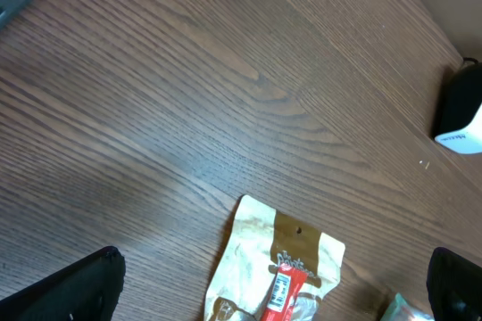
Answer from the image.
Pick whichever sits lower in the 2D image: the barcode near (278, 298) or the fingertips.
the barcode near (278, 298)
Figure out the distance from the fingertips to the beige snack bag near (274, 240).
approximately 19.8 centimetres
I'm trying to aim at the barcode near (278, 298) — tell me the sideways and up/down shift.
right by 0.6 centimetres, then down by 16.2 centimetres
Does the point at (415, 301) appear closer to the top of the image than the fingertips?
no
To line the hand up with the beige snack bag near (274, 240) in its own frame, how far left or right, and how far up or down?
right by 0.3 centimetres, then down by 12.5 centimetres
